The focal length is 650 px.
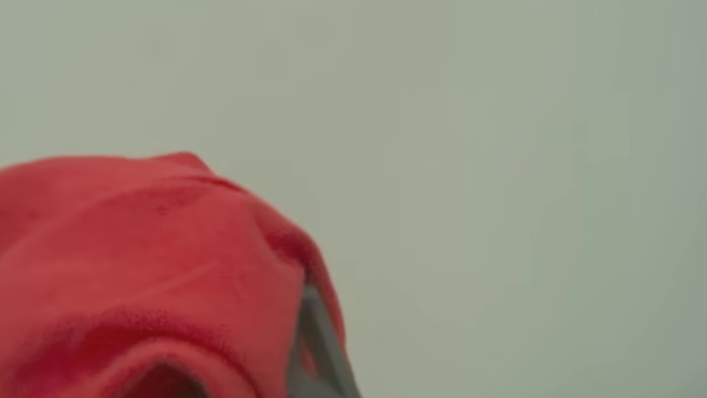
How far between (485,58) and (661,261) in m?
0.274

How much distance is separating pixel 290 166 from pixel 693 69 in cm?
37.8

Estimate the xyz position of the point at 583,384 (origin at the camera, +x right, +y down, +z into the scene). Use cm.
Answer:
(22.1, 17.7, 62.0)

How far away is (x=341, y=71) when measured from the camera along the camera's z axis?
490mm

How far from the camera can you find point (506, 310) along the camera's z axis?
578 mm

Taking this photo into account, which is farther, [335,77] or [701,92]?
[701,92]

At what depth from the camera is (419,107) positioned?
1.701 ft

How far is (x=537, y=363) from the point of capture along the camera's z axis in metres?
0.599

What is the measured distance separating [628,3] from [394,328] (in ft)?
1.088

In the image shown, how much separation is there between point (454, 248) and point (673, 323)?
0.266m

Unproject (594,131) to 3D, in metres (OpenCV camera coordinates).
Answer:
(0.205, -0.057, 0.581)

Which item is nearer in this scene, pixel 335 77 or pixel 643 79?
pixel 335 77

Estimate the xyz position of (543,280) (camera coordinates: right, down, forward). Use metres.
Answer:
(0.169, 0.072, 0.587)

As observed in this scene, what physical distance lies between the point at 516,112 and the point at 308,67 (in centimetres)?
18.2

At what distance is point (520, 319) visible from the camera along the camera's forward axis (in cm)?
58.5

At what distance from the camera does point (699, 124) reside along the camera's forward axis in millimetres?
623

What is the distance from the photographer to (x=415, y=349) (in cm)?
55.1

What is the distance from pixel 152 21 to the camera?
0.436 meters

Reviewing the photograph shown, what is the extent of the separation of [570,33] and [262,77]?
0.259m

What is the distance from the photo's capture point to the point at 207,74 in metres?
0.454
